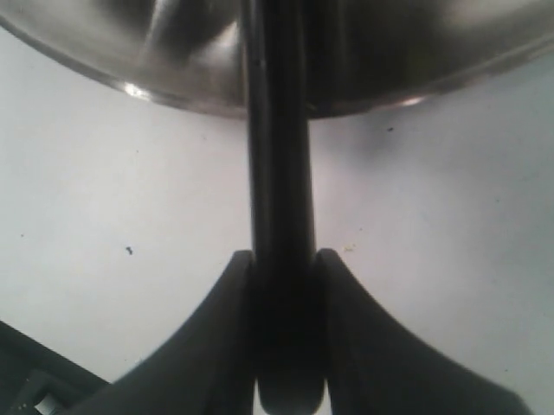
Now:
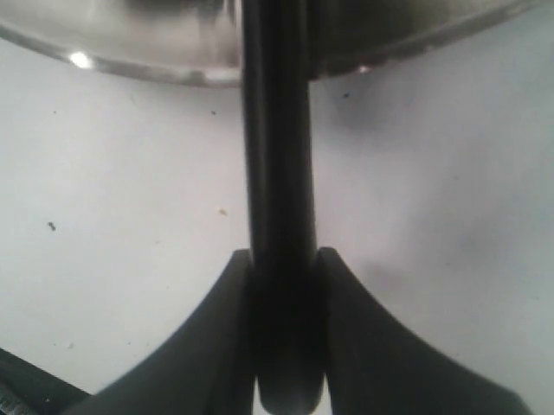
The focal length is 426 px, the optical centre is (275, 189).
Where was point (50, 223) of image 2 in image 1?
[128, 248]
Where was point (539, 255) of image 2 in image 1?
out of view
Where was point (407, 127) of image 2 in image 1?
[439, 154]
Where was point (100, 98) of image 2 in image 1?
[171, 139]
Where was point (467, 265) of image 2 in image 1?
[505, 280]
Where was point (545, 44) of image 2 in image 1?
out of view
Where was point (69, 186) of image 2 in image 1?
[142, 215]
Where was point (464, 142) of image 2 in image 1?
[493, 165]
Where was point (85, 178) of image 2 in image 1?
[156, 208]
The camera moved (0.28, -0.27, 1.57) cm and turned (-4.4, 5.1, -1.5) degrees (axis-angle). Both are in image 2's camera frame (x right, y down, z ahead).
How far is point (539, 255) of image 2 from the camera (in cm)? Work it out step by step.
Same point in image 1: out of view, so can't triangulate
Depth by eye: about 11.6 cm
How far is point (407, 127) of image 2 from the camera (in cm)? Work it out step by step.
Same point in image 1: (439, 154)
Lens distortion: small
Corrected for the turn = (439, 154) rotated by (4.4, -5.1, 1.5) degrees = (399, 126)
Shift in x = 399 - 407 = -8 px, too small to triangulate
Depth by eye: about 10.9 cm
